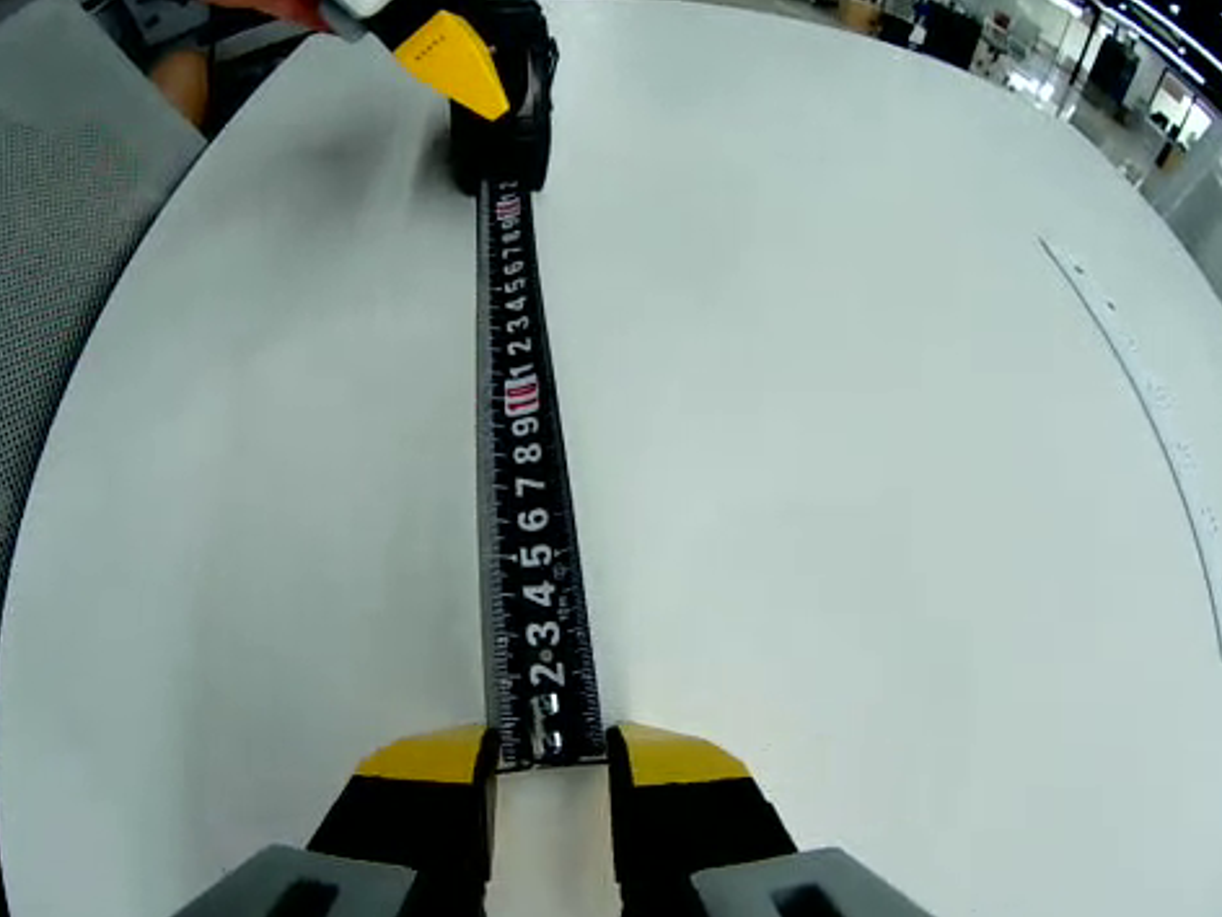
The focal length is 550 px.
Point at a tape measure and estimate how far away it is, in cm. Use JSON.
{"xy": [542, 664], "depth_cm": 11.8}
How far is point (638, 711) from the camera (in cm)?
13.0
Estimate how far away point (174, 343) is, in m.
0.200
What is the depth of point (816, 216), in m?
0.222
